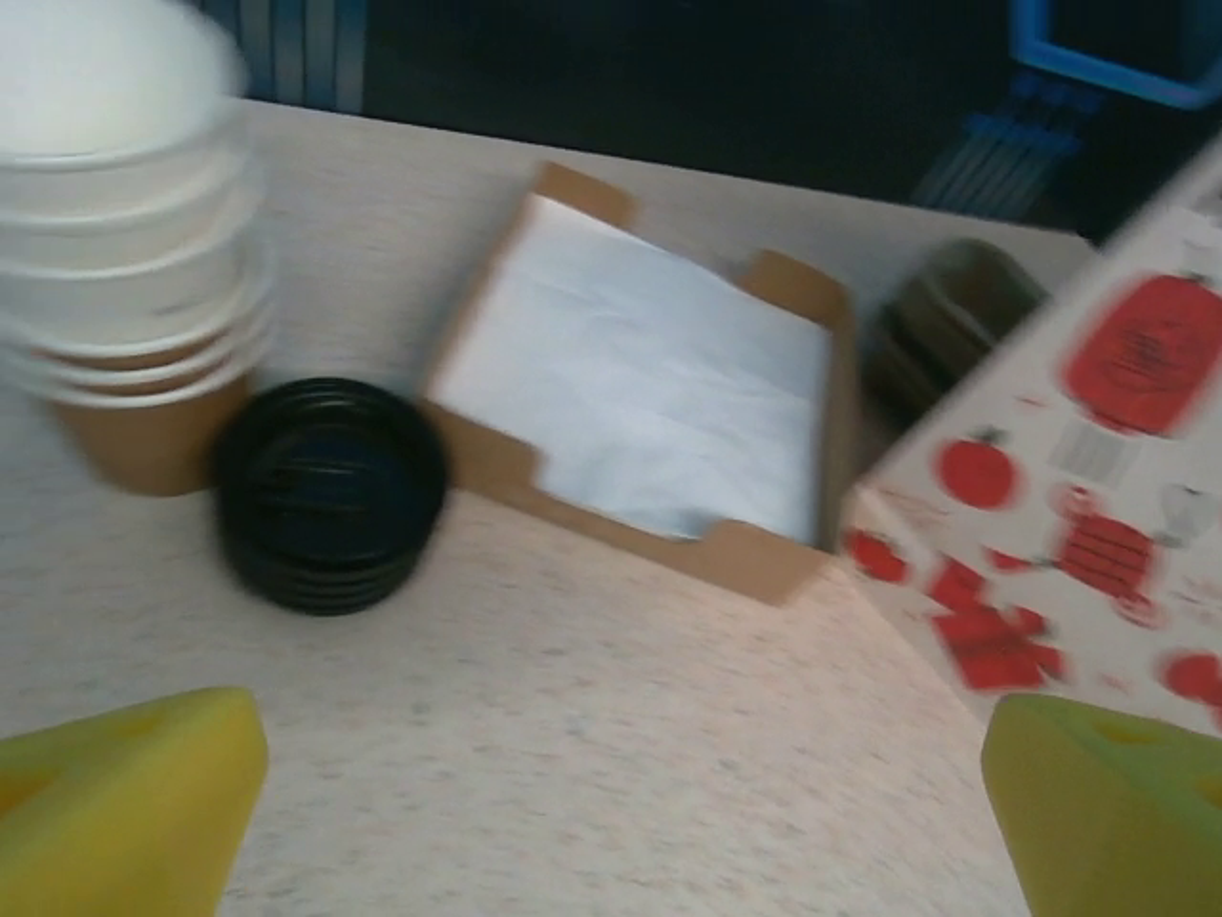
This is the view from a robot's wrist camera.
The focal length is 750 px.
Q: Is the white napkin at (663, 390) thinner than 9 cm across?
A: no
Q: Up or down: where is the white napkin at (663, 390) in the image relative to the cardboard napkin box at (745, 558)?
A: up
